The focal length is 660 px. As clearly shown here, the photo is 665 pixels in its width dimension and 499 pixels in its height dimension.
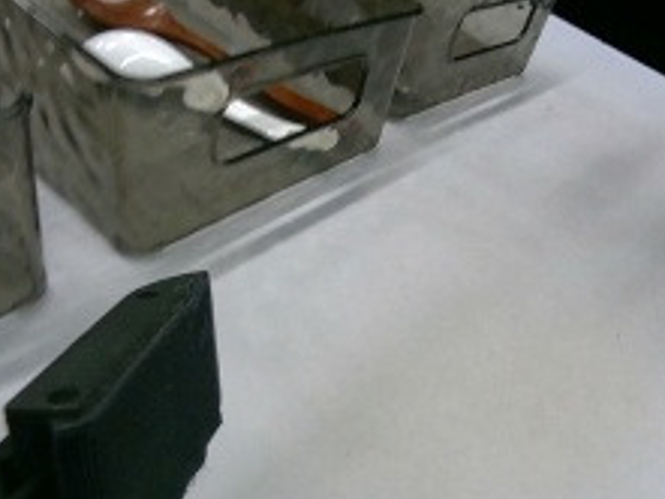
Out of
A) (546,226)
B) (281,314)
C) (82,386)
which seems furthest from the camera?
(546,226)

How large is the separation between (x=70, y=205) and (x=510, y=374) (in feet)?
0.603

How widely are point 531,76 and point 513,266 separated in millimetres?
211

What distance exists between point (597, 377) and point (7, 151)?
22.1 centimetres

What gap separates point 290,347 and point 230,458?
0.048 m

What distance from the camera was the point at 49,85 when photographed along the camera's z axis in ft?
0.769

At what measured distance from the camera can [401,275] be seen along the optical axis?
0.277 meters

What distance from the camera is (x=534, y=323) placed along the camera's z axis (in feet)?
0.892

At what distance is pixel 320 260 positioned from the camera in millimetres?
275

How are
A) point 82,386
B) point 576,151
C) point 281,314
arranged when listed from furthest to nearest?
point 576,151 → point 281,314 → point 82,386

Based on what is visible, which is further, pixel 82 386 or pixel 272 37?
pixel 272 37

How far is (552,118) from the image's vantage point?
41.3cm

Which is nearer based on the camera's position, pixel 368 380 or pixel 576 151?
pixel 368 380

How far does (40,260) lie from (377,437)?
124 millimetres

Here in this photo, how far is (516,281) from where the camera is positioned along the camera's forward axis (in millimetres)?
289

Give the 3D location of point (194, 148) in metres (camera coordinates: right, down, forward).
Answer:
(-0.048, -0.035, 0.238)

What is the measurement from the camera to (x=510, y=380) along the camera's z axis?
0.807 ft

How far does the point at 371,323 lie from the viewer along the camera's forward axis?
254 millimetres

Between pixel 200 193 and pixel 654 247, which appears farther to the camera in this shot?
pixel 654 247

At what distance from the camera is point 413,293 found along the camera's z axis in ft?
0.888

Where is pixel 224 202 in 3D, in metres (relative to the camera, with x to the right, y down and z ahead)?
(-0.042, -0.019, 0.270)

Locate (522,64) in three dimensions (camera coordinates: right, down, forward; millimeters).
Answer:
(130, -126, 436)

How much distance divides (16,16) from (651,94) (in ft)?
1.417
